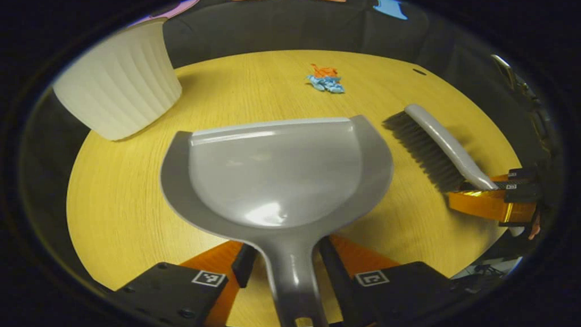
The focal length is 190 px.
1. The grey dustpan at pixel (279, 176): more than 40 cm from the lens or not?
Nope.
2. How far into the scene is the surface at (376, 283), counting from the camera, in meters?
0.060
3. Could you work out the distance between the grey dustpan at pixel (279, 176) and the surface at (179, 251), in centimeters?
13.0
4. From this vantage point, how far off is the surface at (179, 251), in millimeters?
129
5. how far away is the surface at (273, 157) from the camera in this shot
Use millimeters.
182
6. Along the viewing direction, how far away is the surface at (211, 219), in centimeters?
13.1
